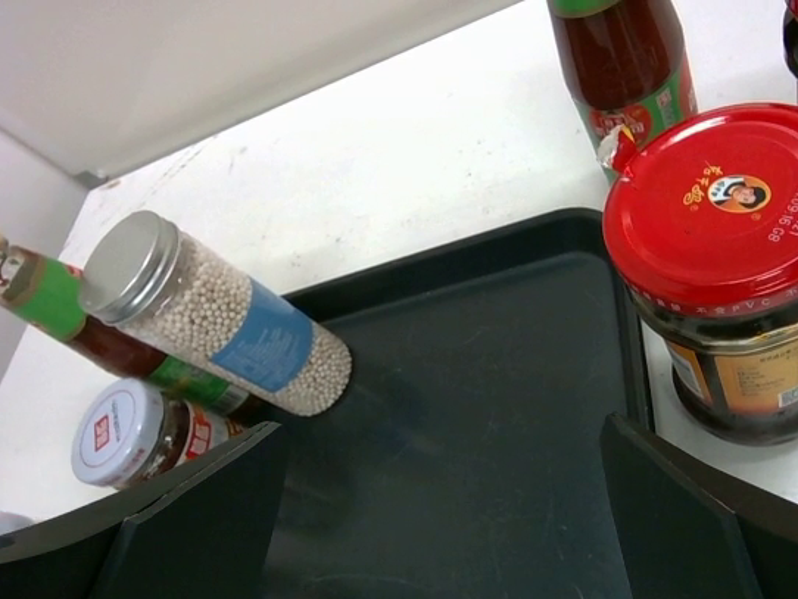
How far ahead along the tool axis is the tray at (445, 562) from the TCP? 3 cm
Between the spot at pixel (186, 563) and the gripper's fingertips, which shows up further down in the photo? the spot at pixel (186, 563)
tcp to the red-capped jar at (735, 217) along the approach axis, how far 4 cm
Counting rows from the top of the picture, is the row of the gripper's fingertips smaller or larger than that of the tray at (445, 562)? smaller
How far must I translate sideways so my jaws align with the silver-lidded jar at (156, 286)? 14 cm to the left
